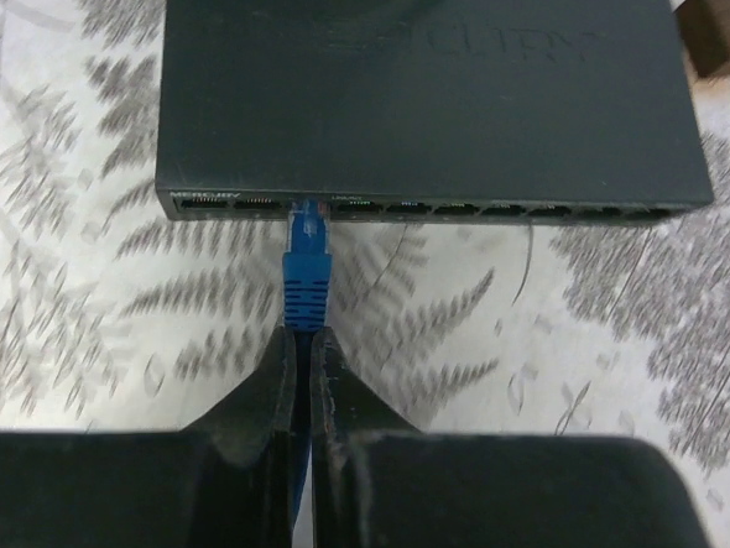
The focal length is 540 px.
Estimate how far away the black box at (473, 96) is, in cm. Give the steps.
Physical size ≈ 14.3 cm
Endpoints: (161, 96), (689, 96)
Size in the image = 689 - 161 = 528 px
Distance from the camera = focal length · physical size / size in the image = 540 · 14.3 / 528 = 14.6 cm
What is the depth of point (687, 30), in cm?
19.4
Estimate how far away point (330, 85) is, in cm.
14.0
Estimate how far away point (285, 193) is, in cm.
13.5
